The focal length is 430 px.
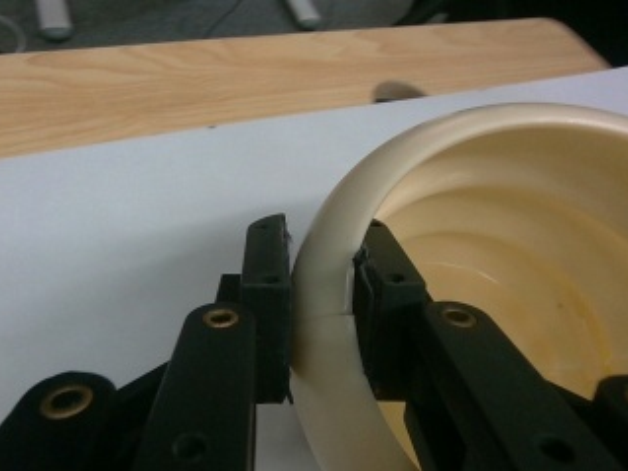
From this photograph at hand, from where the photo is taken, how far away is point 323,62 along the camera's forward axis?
31.4cm

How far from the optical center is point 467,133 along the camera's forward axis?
0.434 ft

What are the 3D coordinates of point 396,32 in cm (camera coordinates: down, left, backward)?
(-16.9, -6.8, -36.3)

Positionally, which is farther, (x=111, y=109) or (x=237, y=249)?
(x=111, y=109)

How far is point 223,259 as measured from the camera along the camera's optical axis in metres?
0.186

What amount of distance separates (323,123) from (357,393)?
19.4 centimetres

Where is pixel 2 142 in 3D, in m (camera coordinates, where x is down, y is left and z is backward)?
(-0.048, 0.162, -0.206)

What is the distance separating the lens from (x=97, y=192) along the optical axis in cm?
18.5

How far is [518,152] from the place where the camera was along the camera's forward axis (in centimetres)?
15.7

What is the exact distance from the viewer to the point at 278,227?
103 mm

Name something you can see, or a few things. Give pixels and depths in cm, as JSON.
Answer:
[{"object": "pot", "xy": [546, 245], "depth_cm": 18.9}]

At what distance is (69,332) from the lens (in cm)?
15.2

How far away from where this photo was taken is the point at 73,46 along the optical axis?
106.6cm

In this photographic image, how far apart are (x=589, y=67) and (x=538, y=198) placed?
0.319m

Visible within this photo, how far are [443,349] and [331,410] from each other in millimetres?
27

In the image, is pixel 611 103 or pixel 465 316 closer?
pixel 465 316

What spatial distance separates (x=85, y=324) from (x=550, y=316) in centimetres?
19.3

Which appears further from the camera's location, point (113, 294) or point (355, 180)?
point (113, 294)
